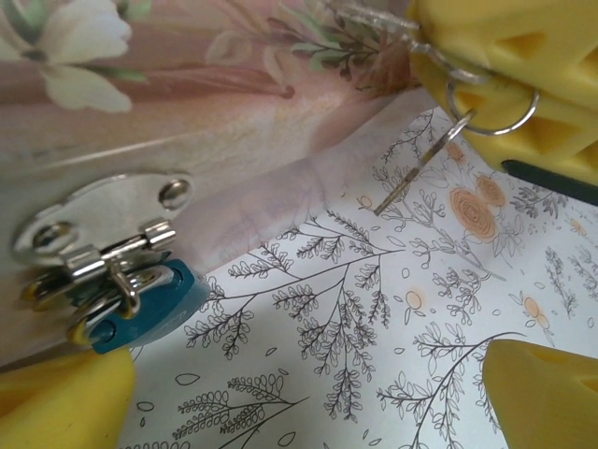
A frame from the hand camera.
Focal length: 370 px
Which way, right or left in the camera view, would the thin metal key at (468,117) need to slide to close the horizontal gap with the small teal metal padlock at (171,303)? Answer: Left.
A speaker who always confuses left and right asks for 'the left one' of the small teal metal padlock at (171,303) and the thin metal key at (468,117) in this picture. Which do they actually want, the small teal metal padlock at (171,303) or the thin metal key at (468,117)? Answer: The thin metal key.
